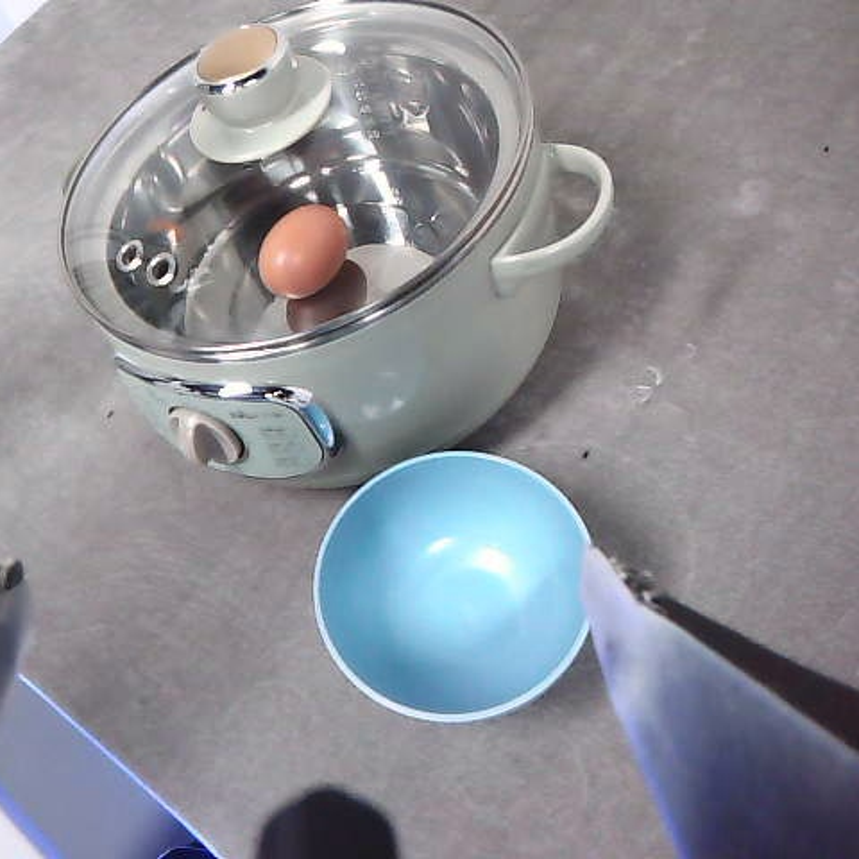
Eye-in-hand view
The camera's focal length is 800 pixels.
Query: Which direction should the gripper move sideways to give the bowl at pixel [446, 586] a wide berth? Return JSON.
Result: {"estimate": "left"}
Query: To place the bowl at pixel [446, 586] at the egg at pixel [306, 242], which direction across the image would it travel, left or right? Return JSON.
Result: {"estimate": "left"}
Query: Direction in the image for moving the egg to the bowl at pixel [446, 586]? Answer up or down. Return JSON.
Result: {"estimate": "down"}
